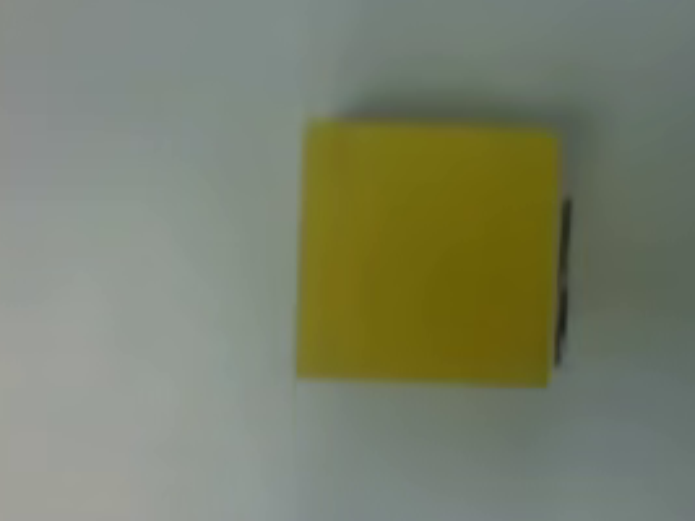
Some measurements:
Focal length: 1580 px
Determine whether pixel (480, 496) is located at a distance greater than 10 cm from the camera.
Yes
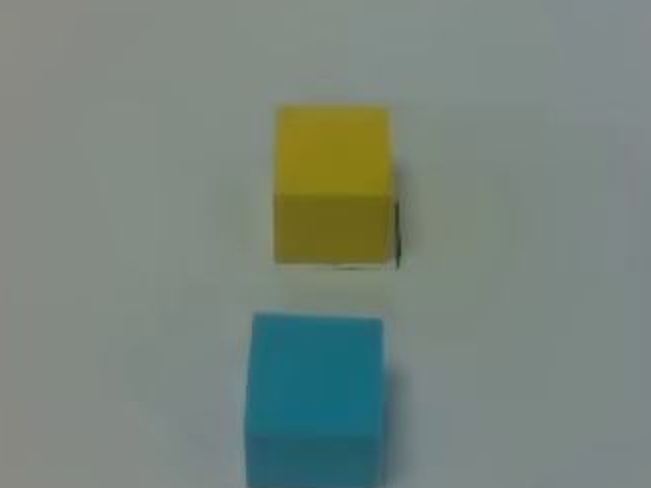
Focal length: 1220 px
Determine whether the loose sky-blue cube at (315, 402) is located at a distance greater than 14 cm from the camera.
Yes
